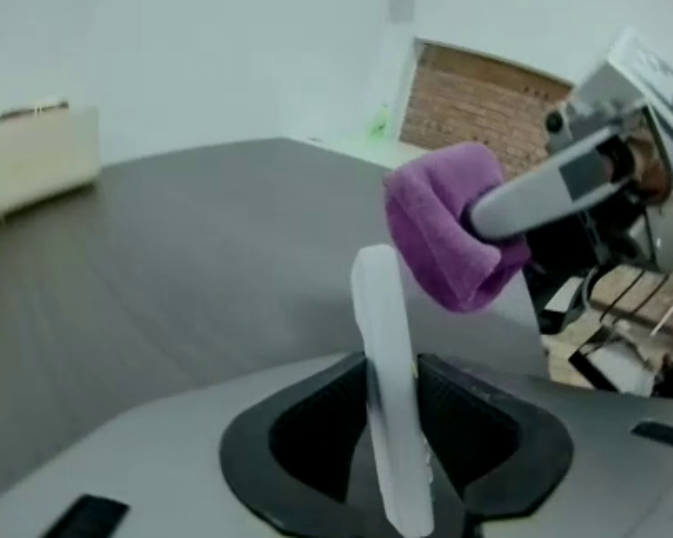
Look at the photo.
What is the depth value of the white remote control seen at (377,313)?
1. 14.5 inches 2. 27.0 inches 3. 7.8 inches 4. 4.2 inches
4
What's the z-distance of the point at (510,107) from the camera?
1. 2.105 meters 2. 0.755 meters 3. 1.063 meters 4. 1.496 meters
3
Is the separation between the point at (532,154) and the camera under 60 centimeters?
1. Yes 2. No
2
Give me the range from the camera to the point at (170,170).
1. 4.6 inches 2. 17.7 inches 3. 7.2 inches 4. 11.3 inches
2
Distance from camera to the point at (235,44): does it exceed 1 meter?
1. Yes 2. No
2
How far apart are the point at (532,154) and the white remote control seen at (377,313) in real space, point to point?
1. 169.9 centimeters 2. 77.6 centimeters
1
